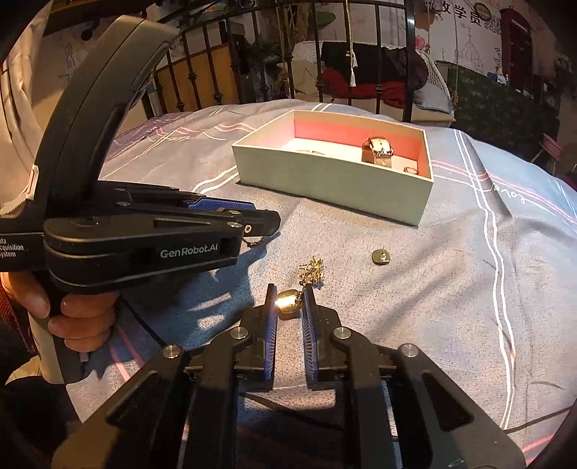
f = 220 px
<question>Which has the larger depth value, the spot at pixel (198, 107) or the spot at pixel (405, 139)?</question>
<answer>The spot at pixel (198, 107)</answer>
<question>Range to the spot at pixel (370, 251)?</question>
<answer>0.160 metres</answer>
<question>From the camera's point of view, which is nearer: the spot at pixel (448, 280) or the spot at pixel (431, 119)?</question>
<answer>The spot at pixel (448, 280)</answer>
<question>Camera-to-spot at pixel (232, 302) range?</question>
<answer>0.136 metres</answer>
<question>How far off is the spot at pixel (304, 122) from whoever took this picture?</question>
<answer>0.313 metres</answer>
